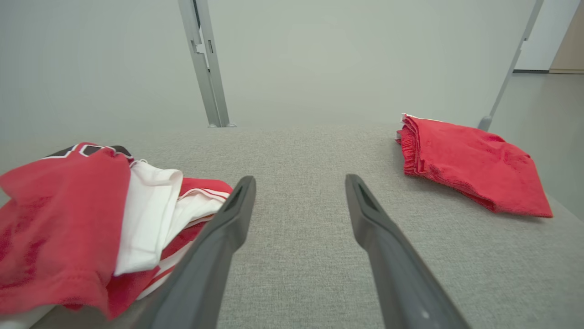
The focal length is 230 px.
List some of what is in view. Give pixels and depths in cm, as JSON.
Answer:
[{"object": "red cloth", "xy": [470, 165], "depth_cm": 27.2}, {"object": "garment", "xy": [69, 214], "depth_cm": 13.8}]

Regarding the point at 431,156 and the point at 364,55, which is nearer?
the point at 431,156

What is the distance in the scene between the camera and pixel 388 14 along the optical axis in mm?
630

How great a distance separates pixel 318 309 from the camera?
0.563 ft

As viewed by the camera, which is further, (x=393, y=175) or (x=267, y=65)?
(x=267, y=65)

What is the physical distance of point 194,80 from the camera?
0.716 metres

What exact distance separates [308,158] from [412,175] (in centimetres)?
14.2

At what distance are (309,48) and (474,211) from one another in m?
0.608

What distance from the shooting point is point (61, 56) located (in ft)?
2.151

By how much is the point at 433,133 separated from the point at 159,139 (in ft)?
1.451

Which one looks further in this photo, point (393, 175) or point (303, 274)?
point (393, 175)

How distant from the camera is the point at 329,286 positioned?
0.184 m

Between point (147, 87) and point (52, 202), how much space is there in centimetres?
71.3

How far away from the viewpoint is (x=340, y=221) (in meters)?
0.236

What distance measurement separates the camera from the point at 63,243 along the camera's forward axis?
12.9 cm

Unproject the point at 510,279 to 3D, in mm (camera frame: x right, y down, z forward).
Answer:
(188, 98, 184)

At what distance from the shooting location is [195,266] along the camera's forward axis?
65 mm

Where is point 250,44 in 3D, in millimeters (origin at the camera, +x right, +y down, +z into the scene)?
(-122, -361, 662)
